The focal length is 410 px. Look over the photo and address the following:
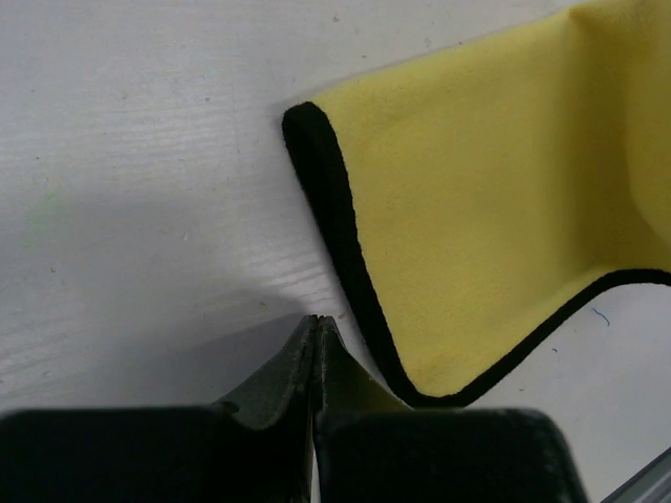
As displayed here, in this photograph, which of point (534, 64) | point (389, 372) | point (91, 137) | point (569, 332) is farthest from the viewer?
point (569, 332)

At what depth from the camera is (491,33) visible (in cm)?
18.1

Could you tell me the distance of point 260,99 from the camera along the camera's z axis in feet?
0.453

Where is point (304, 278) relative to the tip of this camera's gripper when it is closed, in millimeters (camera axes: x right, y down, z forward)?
(-6, -16, 5)

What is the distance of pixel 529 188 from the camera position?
8.01 inches

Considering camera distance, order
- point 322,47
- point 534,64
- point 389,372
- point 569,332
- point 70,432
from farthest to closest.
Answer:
point 569,332
point 534,64
point 389,372
point 322,47
point 70,432

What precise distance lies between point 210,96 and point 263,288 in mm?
66

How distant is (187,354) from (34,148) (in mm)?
75

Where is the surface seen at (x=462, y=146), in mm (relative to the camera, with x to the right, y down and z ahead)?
(53, -48, 180)

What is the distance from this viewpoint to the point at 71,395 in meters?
0.123

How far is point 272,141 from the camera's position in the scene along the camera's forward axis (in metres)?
0.142

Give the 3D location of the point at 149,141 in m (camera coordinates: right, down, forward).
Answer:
(-0.059, -0.035, 0.124)

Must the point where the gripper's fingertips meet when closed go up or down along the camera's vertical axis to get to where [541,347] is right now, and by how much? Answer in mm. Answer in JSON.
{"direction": "down", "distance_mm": 27}

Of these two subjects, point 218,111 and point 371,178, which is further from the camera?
point 371,178

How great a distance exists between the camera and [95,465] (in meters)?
0.031

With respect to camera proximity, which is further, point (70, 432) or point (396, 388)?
point (396, 388)

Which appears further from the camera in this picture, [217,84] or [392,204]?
[392,204]

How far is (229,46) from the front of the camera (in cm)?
13.1

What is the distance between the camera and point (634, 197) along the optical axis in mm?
213

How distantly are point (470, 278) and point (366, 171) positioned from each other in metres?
0.075

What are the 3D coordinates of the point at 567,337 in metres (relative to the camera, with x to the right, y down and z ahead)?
(0.131, 0.048, 0.235)

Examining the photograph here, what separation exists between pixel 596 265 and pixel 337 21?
0.188 metres

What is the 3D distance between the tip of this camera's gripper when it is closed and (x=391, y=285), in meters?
0.039

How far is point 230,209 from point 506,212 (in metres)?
0.132

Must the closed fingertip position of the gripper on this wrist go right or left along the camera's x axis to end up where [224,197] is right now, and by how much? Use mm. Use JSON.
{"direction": "left", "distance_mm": 31}

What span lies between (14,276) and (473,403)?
0.193 meters

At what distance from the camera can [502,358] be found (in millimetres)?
209
